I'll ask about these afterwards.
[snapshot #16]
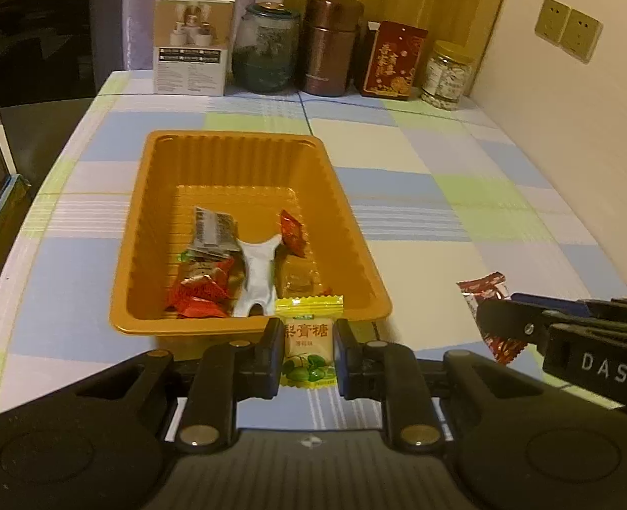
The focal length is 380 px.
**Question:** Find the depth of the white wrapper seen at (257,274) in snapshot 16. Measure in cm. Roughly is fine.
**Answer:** It's roughly 35 cm from the lens.

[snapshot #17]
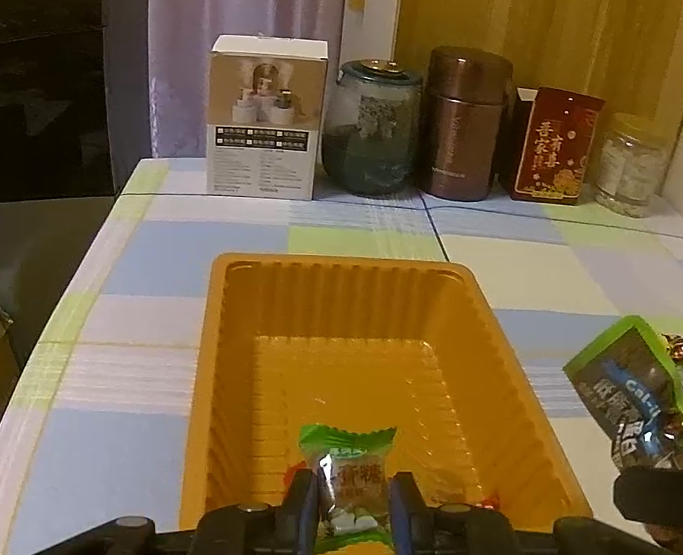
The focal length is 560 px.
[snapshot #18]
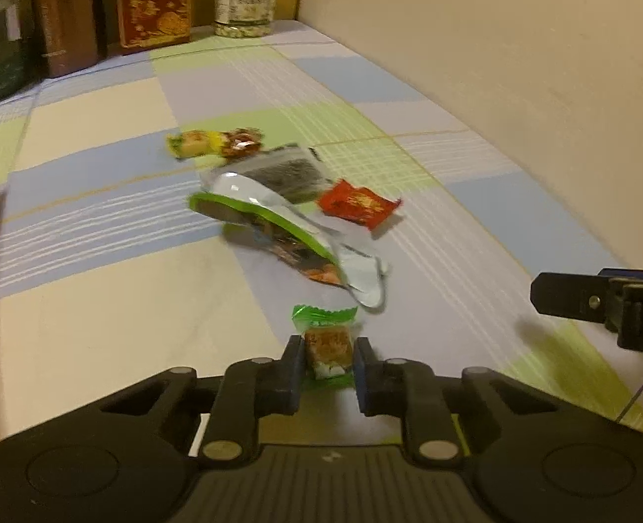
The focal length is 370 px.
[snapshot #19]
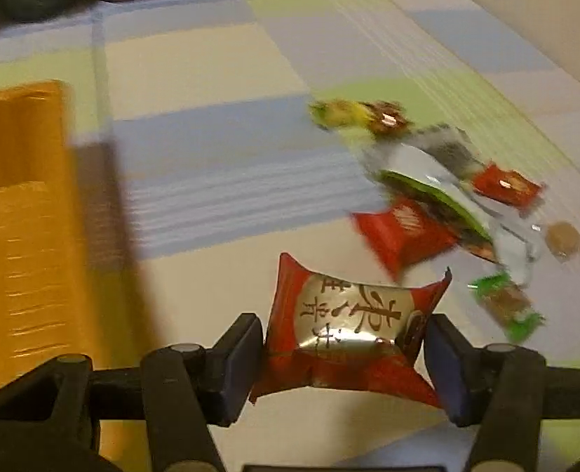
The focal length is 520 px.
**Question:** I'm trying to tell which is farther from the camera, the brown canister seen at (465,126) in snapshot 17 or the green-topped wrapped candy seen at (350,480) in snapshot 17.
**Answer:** the brown canister

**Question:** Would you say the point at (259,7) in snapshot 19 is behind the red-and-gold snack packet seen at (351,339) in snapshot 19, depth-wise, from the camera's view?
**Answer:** Yep.

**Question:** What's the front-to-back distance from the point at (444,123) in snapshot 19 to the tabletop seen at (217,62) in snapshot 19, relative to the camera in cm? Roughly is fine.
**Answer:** Approximately 9 cm.

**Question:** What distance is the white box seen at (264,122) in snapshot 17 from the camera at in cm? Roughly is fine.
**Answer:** 63 cm, roughly.

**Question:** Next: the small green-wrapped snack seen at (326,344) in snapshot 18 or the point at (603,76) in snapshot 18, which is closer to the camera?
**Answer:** I'd say the small green-wrapped snack seen at (326,344) in snapshot 18.

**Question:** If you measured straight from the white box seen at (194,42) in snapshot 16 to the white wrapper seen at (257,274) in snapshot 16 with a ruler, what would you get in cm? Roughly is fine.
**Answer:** That's roughly 45 cm.

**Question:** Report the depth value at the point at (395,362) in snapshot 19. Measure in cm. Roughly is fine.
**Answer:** 14 cm, roughly.

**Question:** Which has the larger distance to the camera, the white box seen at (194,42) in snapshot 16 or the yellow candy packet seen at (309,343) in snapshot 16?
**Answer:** The white box.

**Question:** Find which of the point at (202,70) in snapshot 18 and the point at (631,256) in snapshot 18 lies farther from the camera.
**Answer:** The point at (202,70) in snapshot 18, by depth.

